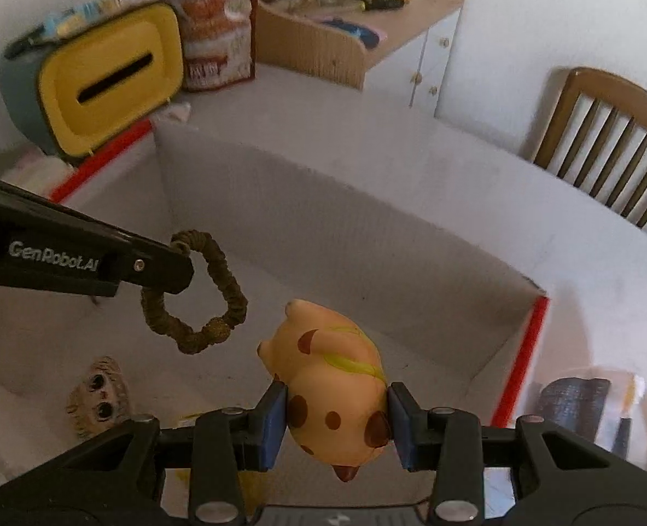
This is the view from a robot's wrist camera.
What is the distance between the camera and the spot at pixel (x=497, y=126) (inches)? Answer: 40.0 inches.
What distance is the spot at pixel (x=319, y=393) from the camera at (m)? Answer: 0.111 metres.
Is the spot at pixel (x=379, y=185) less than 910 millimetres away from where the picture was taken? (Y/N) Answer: Y.
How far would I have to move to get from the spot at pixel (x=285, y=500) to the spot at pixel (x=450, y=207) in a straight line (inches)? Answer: 11.4 inches.
